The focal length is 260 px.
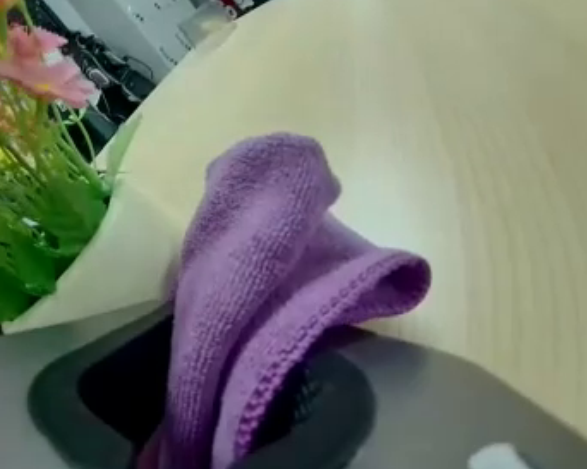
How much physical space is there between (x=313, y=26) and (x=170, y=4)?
235.1cm

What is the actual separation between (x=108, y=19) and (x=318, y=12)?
6.945 feet

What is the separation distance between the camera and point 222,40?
55.9 centimetres

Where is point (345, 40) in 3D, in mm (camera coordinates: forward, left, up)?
(286, -83, 240)

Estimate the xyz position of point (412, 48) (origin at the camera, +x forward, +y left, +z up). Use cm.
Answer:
(22.0, -13.0, 17.0)

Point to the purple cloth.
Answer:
(258,253)

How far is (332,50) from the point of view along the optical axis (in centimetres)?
28.7

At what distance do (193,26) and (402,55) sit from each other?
602 millimetres

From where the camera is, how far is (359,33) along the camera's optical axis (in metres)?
0.281

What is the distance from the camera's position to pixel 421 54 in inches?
8.33

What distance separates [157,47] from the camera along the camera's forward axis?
4.894 ft

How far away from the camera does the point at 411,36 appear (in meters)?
0.232

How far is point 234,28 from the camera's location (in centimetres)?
57.9

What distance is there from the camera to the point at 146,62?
159.6 cm
